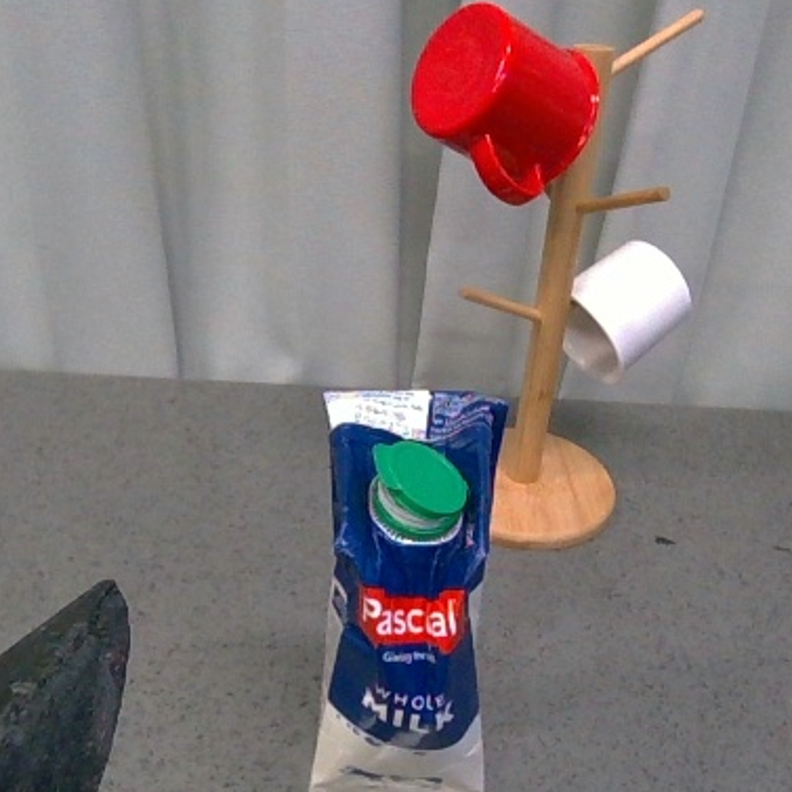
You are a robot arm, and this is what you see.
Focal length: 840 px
The red mug, left or right of the fingertips, and how much? Round it.
0.04 meters right.

Looking at this frame, how far are the fingertips from the milk? Round it.
Around 0.18 meters, I'd say.

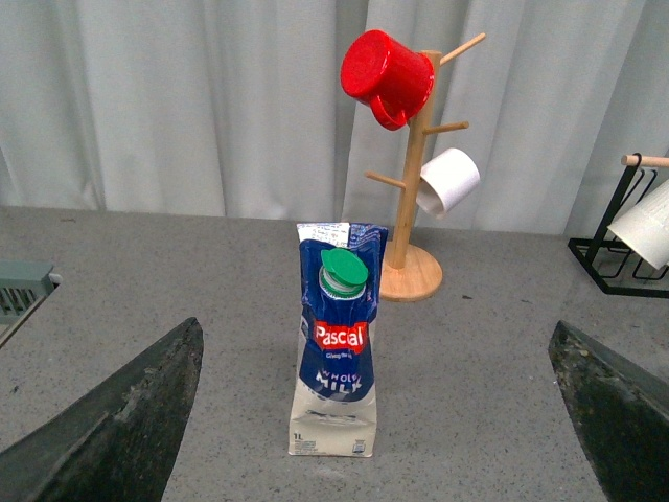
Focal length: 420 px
Looking at this frame, how far are the fingertips from the milk? Round it.
Around 0.17 meters, I'd say.

